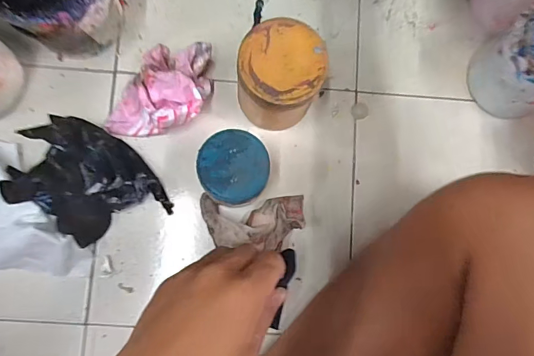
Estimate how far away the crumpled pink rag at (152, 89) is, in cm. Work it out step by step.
Edge pixels: (119, 95), (213, 95)
Physical size ≈ 10.7 cm
Apparent size = 213 - 119 = 94 px
Focal length ≈ 410 px
Depth = focal length × physical size / apparent size = 410 × 10.7 / 94 = 46.7 cm
